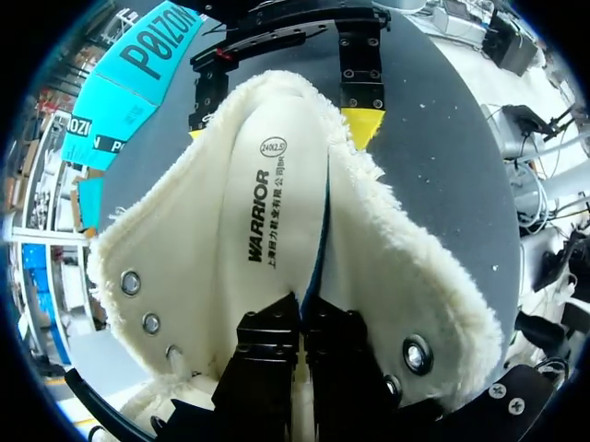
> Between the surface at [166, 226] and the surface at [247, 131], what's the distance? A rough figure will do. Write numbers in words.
Three inches
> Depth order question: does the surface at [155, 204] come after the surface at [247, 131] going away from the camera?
No
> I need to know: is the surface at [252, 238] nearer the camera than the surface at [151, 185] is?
Yes
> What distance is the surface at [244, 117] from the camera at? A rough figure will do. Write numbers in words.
Four inches
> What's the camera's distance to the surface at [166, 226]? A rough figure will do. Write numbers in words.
Three inches
